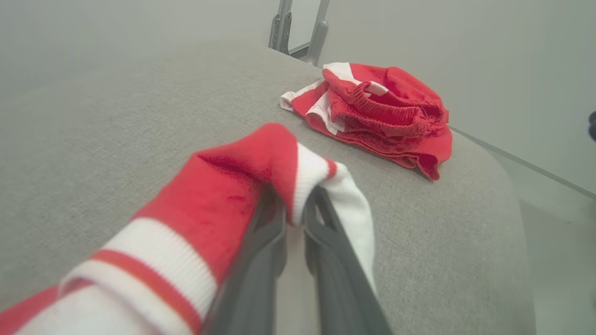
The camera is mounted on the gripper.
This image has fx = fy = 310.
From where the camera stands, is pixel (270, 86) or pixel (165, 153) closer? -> pixel (165, 153)
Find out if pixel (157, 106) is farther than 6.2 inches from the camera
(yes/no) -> yes
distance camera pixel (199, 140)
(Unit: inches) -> approx. 11.3 inches
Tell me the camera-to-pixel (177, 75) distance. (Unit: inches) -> approx. 15.0 inches
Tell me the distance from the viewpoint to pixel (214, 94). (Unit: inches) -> approx. 14.4 inches
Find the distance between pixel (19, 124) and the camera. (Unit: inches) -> approx. 9.4 inches
